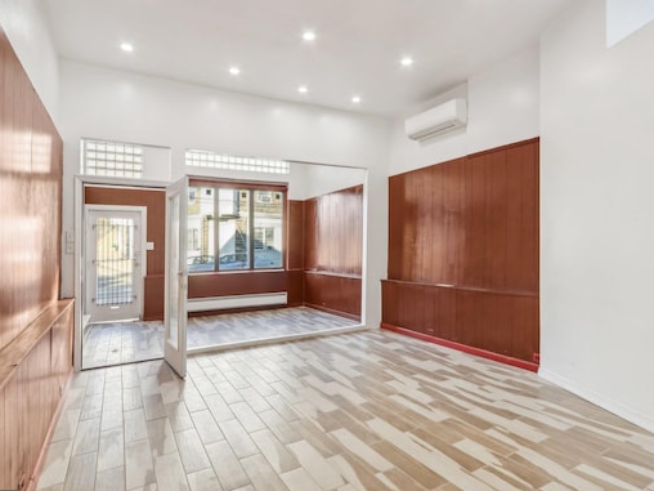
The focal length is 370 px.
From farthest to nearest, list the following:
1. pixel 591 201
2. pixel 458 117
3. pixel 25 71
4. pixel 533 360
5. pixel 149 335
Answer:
pixel 149 335
pixel 458 117
pixel 533 360
pixel 591 201
pixel 25 71

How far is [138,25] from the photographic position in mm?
3857

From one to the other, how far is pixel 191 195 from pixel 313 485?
7.01m

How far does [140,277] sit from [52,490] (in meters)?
5.48

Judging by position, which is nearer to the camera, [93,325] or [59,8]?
[59,8]

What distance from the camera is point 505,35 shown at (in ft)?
13.1

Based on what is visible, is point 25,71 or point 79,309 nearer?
point 25,71

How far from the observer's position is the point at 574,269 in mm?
3543

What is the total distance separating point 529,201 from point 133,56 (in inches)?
194

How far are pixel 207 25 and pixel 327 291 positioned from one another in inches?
214

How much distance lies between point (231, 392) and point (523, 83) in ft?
15.6

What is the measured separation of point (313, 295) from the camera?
28.0ft

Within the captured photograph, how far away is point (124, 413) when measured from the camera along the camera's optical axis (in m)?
3.30

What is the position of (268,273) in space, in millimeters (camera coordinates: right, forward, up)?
(-1297, 8443, -637)

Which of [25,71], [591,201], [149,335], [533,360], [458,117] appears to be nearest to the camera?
[25,71]

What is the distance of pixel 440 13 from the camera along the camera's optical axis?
11.8ft

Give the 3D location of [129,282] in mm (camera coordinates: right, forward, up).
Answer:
(-3801, 7369, -721)

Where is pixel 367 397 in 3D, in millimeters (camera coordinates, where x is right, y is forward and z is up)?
(394, 3519, -1441)

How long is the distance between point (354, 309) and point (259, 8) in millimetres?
5195

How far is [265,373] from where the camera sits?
4.25 m

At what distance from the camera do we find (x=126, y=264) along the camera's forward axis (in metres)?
7.35

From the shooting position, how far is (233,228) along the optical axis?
8.53 metres

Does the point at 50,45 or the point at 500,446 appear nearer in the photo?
the point at 500,446
